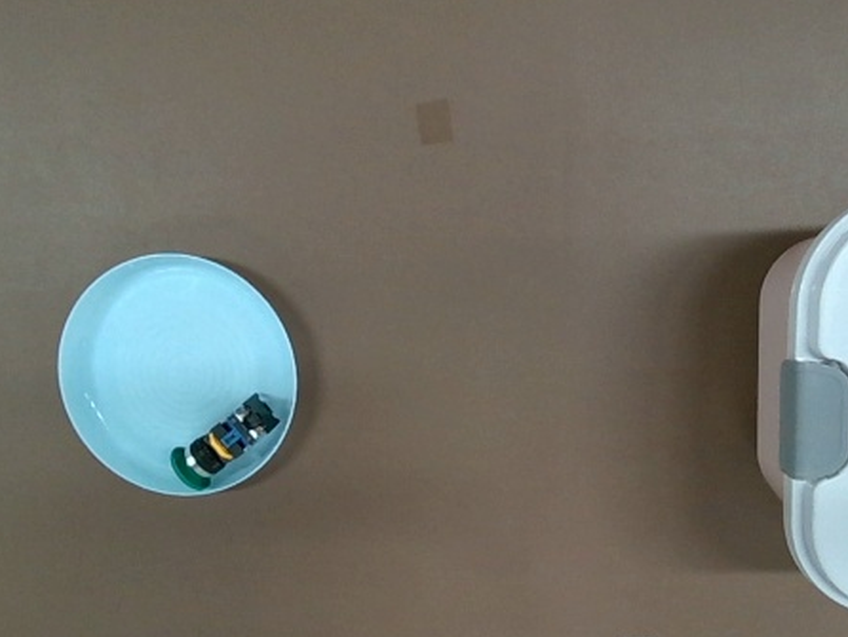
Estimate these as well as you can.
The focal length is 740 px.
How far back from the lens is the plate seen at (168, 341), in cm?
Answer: About 56.5 centimeters.
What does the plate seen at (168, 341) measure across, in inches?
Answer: About 7.2 inches.
